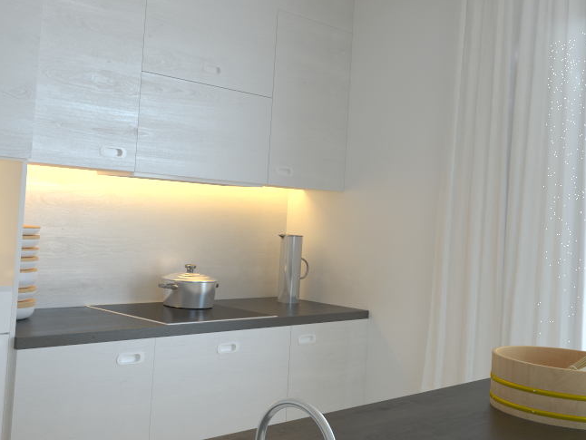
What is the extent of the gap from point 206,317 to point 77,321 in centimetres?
58

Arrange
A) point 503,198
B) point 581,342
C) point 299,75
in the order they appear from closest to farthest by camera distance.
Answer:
point 581,342 → point 503,198 → point 299,75

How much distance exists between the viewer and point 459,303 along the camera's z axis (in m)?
3.76

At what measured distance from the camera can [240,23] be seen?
12.0 ft

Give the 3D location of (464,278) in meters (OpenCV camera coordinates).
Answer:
(0.77, 0.26, 3.73)

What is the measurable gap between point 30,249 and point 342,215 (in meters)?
1.80

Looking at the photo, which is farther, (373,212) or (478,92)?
(373,212)

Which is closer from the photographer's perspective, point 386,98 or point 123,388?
point 123,388

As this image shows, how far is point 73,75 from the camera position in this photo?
298cm

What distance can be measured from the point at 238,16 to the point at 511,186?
4.70ft

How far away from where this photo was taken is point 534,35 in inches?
141

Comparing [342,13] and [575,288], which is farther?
[342,13]

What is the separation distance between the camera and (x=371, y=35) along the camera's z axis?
13.8ft

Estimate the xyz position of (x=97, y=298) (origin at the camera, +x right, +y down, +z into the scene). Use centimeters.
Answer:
(-88, 36, 360)

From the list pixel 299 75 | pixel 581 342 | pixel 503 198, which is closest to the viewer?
pixel 581 342

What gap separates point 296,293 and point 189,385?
3.69 ft

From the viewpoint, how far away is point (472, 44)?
3.76m

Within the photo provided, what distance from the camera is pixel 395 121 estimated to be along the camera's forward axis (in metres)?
4.10

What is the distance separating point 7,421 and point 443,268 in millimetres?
2050

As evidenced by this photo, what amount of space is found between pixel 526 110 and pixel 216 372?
175cm

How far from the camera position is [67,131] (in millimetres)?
2979

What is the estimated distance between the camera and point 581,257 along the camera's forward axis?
134 inches

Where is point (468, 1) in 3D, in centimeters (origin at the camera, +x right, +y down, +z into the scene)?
(82, -103, 379)
